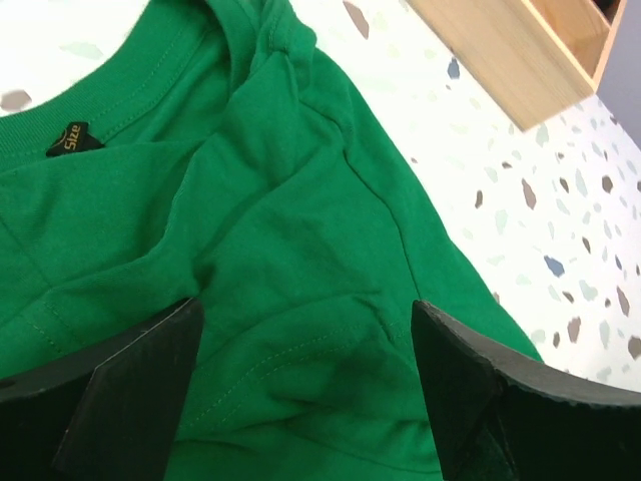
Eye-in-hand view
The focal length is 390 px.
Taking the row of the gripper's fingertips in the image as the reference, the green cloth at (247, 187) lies above it.
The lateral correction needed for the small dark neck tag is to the left.
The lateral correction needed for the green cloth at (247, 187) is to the left.
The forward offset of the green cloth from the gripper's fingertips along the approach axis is 1.7 inches.
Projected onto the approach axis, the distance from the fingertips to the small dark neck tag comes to 1.6 inches.
